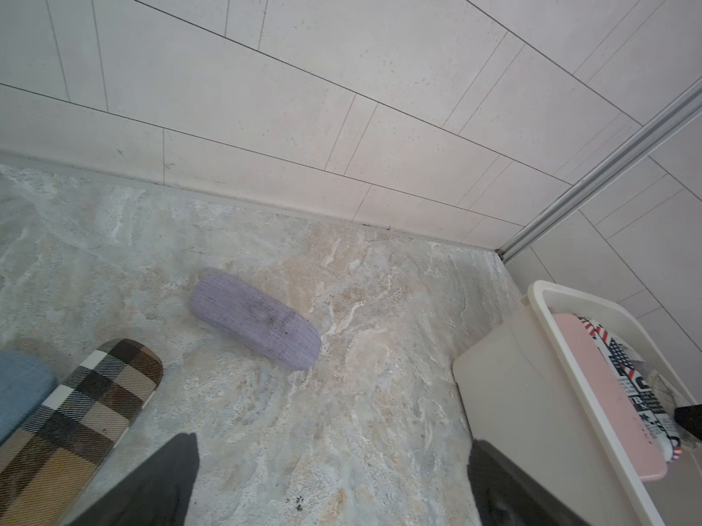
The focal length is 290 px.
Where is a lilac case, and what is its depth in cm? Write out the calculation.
Location: (256, 331)
Edges: (196, 284), (318, 356)
Size in pixels = √((318 − 196)² + (356 − 284)²) = 142 px
Physical size ≈ 15.9 cm
Depth = focal length × physical size / size in pixels = 290 × 15.9 / 142 = 32.5 cm
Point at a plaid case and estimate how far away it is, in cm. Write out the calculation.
Location: (64, 431)
Edges: (24, 420), (89, 482)
Size in pixels = √((89 − 24)² + (482 − 420)²) = 90 px
Physical size ≈ 6.3 cm
Depth = focal length × physical size / size in pixels = 290 × 6.3 / 90 = 20.3 cm
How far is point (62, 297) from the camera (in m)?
0.296
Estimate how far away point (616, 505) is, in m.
0.251
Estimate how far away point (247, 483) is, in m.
0.274
